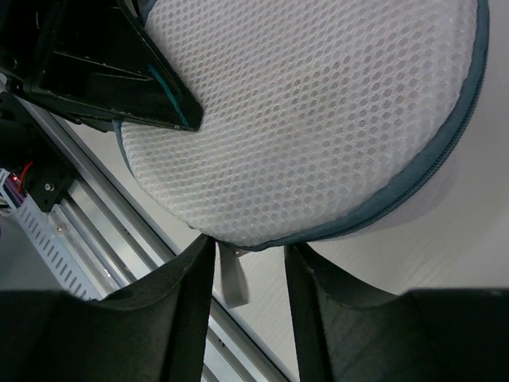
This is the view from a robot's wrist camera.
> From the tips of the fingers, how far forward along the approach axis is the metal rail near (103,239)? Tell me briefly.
11.4cm along the approach axis.
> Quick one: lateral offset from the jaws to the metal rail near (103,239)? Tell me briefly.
Should be 17.2cm left.
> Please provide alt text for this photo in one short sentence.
Black gripper fingers meet the dark-trimmed edge of a white mesh item above a pale surface and metal rails.
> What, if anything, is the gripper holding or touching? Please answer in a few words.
White mesh fabric with dark trim
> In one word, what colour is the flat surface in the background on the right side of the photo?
White
